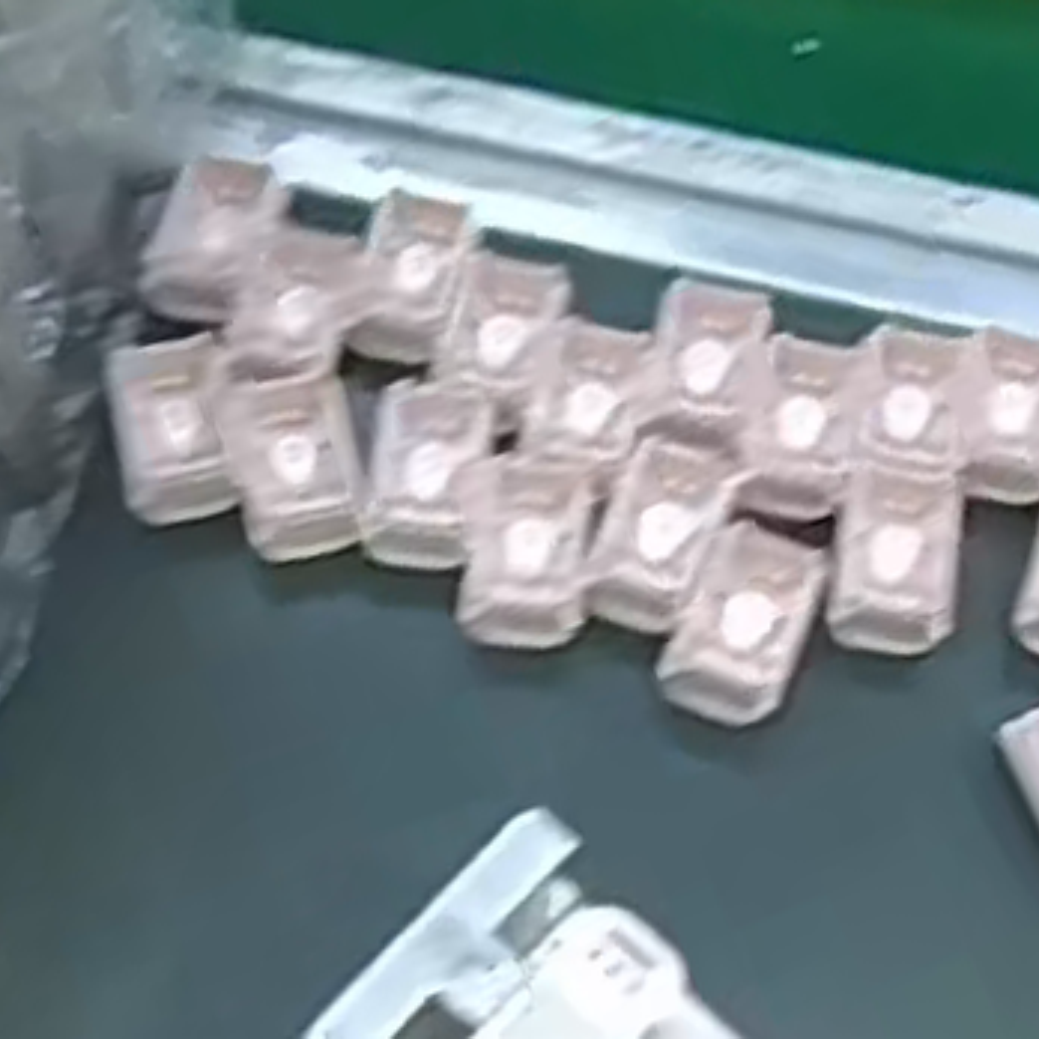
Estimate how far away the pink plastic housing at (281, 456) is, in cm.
39.4
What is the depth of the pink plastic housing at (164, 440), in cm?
39.4
